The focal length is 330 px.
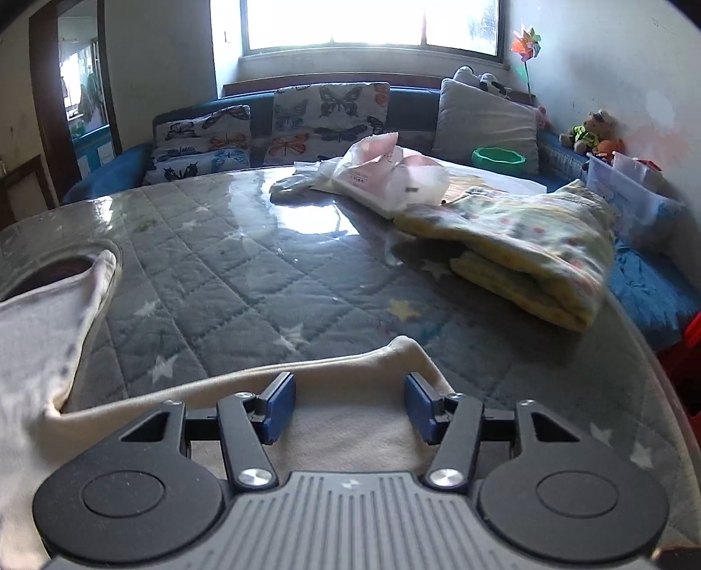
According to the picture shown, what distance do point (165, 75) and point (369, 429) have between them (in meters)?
2.213

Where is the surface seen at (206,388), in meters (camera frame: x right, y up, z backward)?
(-0.070, -0.042, -0.144)

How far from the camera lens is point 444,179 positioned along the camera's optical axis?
316 millimetres

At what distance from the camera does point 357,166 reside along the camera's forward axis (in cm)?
33.4

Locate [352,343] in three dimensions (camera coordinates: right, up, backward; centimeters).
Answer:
(0.1, -2.5, -19.8)

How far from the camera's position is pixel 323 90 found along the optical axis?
140.7cm

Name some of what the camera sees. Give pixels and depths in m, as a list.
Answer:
- butterfly-print sofa (307, 119): 1.471 m
- folded yellow patterned blanket (526, 246): 0.206 m
- pink plastic bag (390, 176): 0.294 m

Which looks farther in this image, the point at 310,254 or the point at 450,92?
the point at 450,92

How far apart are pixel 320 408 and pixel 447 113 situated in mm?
1769

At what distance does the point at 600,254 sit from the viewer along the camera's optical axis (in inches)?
8.60

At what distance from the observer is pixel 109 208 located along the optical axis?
0.410 m

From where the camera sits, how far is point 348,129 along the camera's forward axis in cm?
149.6

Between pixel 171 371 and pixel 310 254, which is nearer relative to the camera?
pixel 171 371

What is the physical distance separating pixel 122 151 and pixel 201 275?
2.229m

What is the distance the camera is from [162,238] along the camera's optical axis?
31.0 cm

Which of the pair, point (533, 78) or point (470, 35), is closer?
point (533, 78)

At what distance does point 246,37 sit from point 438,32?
1.519 meters

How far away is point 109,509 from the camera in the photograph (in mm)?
36
